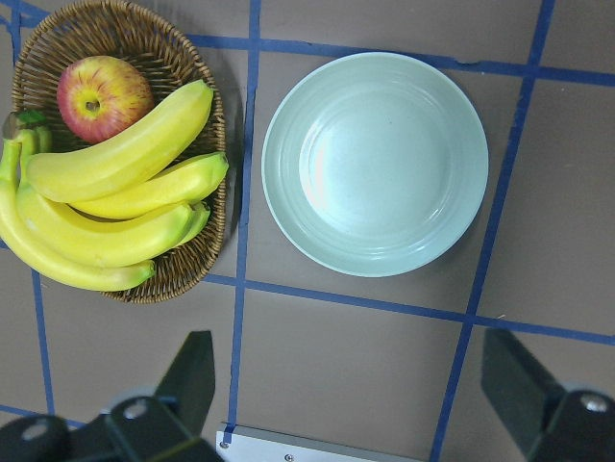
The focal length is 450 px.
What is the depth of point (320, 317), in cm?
47.4
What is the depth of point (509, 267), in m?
0.428
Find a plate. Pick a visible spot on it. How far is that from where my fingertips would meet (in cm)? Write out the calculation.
Where the fingertips would meet: at (347, 338), depth ≈ 15.9 cm
Plate: at (375, 166), depth ≈ 40.8 cm
Forward = object depth − fingertip depth = 40.8 − 15.9 = 24.9 cm
Right of the fingertips ≈ 4.3 cm
Down from the fingertips ≈ -9.6 cm
Straight-line distance = √(forward² + right² + down²) = √(24.9² + 4.3² + (-9.6)²) = 27.0 cm
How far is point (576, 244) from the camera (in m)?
0.413
